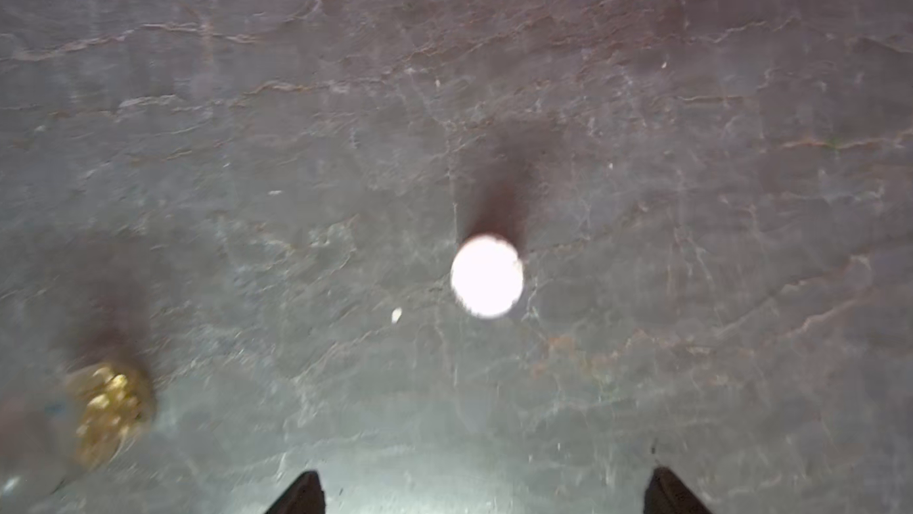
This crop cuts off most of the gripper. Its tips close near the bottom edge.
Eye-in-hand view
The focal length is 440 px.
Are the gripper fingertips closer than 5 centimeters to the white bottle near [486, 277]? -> No.
